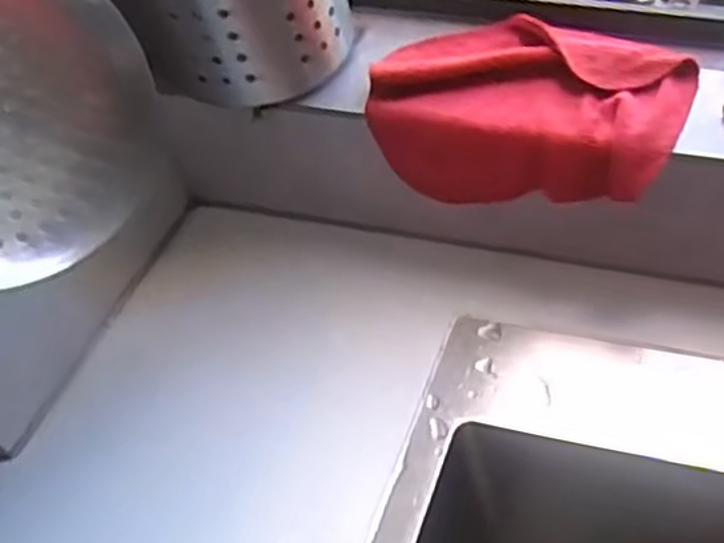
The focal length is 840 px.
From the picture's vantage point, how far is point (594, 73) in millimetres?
497

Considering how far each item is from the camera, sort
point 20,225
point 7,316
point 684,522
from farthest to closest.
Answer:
point 684,522
point 7,316
point 20,225

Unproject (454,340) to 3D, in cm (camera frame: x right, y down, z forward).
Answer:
(6.1, 4.4, 53.9)

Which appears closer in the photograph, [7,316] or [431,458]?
[431,458]

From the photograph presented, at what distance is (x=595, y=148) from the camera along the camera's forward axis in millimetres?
475

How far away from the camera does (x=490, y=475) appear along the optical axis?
760mm

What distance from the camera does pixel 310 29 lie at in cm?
52.4

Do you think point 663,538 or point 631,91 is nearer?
point 631,91

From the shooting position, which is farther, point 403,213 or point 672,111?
point 403,213

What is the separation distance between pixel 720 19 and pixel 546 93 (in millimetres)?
146

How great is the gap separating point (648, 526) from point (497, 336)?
33.8 centimetres

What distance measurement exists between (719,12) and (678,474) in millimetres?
421

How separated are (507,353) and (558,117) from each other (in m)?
0.151

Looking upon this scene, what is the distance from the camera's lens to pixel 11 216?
0.468m

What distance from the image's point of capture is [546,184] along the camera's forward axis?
500 mm

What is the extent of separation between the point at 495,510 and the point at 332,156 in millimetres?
374

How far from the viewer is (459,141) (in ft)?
1.704

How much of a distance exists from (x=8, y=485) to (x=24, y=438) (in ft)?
0.091

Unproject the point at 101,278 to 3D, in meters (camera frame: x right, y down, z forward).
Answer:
(-0.164, 0.005, 0.598)

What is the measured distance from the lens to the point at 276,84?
21.20 inches

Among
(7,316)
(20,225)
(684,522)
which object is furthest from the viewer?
(684,522)

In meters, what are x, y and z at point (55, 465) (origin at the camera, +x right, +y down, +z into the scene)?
(-0.180, 0.118, 0.560)

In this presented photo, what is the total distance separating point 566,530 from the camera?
0.758 meters
